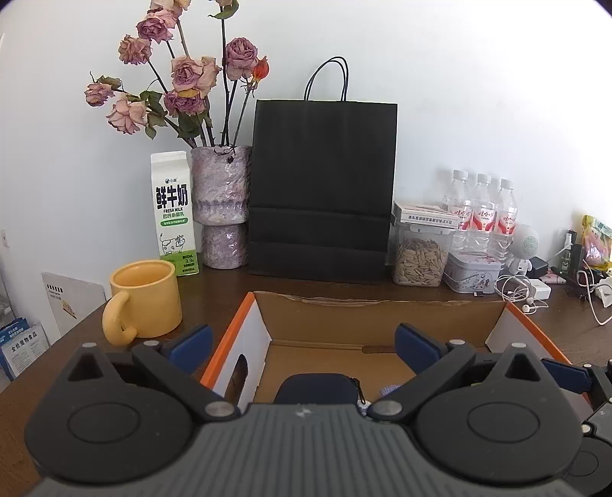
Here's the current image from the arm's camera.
distance the yellow mug located at [144, 300] to pixel [401, 27]	0.701 m
distance the tin located at [473, 272] to the cardboard box located at [383, 306]	0.282 m
distance the black paper bag located at [323, 187] to pixel [376, 486]	0.476 m
distance the milk carton located at [174, 214] to the dark blue pouch located at [318, 388]	0.395 m
distance pixel [310, 150] to pixel [173, 393]	0.465 m
distance pixel [388, 328] to pixel [264, 279]	0.272 m
the milk carton located at [174, 214] distance from viewpoint	0.474 m
